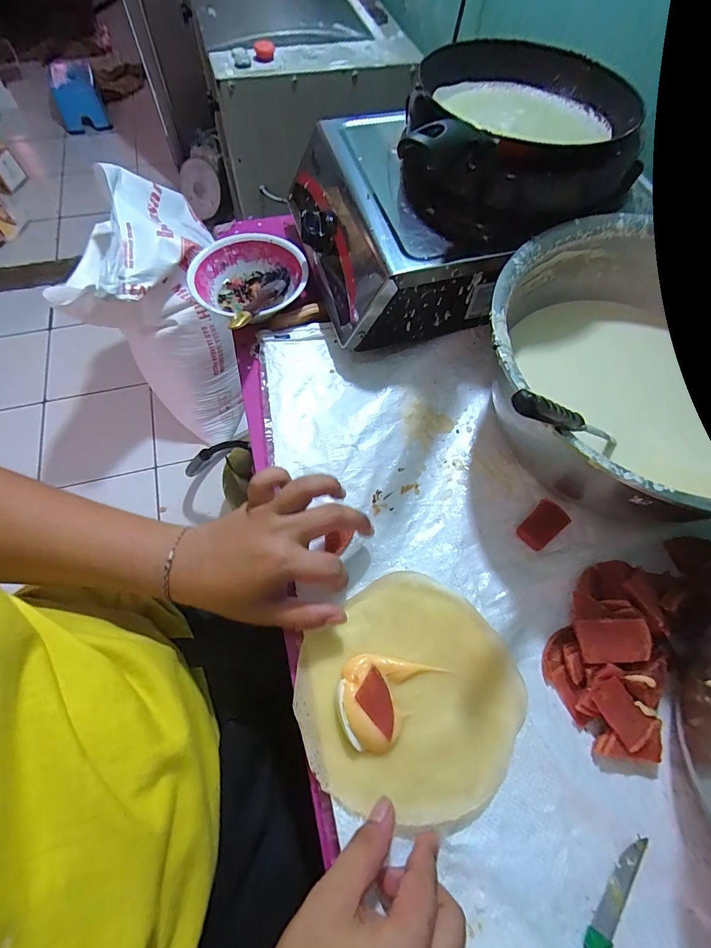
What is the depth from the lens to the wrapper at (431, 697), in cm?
31.8
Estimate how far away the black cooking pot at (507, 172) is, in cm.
41.5
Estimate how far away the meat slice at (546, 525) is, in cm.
38.1
